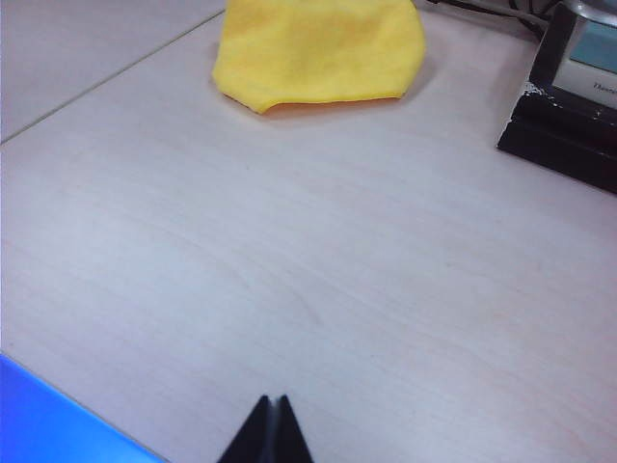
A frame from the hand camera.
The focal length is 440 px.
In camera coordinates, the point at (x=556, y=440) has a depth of 0.220m.
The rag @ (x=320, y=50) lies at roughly 0.396m from the camera.
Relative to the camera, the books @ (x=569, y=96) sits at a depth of 0.346m.
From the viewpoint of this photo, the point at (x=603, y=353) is 0.256m away.
